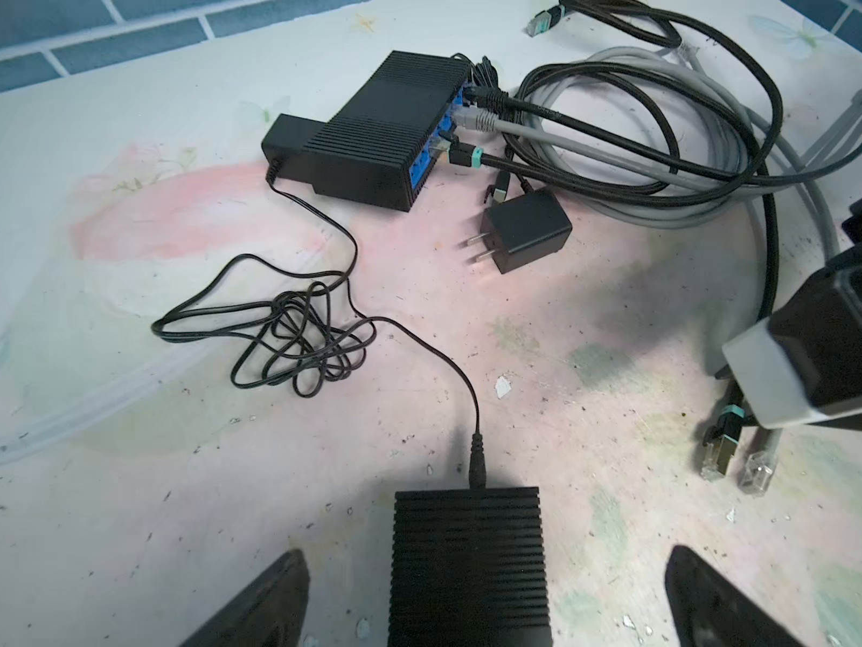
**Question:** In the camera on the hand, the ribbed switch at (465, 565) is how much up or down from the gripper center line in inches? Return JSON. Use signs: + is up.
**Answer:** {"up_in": -2.2}

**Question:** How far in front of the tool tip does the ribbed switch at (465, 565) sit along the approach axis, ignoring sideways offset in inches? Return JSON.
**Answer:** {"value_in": 1.5}

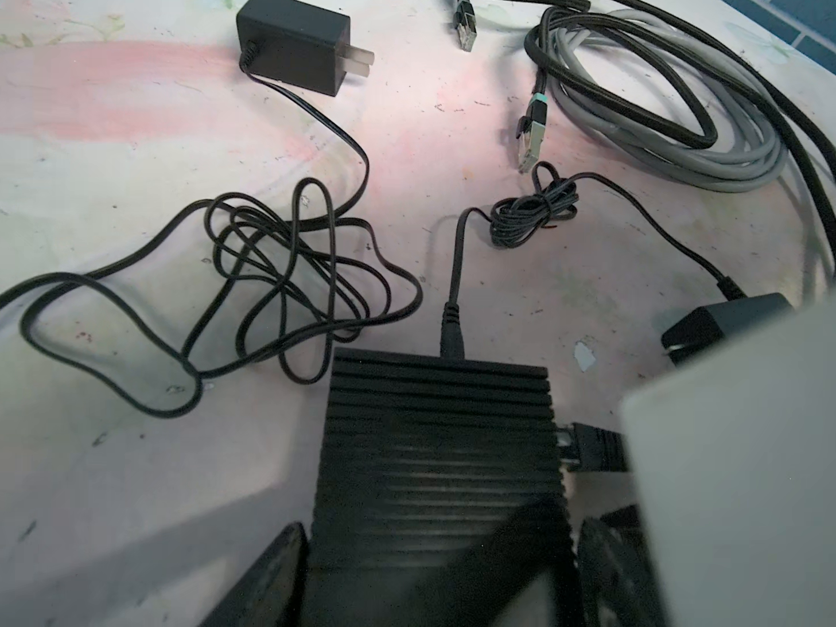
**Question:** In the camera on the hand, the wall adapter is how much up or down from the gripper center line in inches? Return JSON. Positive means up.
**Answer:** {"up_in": 4.4}

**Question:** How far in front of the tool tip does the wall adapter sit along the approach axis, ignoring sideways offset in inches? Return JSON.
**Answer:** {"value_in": 6.8}

